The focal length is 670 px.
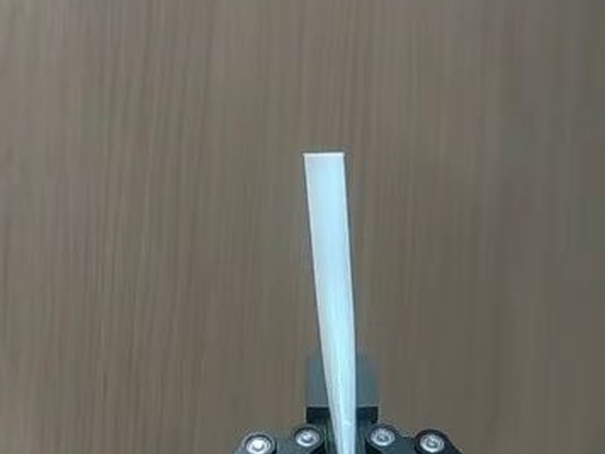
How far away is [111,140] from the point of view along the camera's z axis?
0.985 feet

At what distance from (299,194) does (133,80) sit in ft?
0.38

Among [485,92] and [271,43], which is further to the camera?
[485,92]

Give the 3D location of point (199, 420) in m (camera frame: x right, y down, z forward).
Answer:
(-0.053, 0.100, 0.344)

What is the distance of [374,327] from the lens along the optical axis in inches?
16.95

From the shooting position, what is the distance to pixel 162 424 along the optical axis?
32.9 centimetres

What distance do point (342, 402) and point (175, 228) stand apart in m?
0.18

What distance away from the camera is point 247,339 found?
14.23 inches

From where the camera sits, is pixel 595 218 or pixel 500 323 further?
pixel 595 218

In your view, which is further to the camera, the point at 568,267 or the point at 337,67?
the point at 568,267

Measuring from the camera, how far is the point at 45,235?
0.930ft

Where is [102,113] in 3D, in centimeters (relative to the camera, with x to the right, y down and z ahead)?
(-8.8, -5.0, 29.7)

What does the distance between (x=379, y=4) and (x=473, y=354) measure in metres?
0.27

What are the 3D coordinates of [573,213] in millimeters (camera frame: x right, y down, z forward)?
(245, -12, 599)

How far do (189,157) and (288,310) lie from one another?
0.351 feet

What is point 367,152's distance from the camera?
411 millimetres

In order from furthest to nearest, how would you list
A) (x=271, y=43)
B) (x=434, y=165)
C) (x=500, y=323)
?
1. (x=500, y=323)
2. (x=434, y=165)
3. (x=271, y=43)

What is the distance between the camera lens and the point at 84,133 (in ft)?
0.96

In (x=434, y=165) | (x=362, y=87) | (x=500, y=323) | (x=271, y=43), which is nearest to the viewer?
(x=271, y=43)

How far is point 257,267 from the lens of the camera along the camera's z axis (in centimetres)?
36.2

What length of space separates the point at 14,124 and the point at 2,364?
9.8cm

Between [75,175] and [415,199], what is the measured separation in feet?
0.77

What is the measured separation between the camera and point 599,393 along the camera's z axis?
0.68 metres
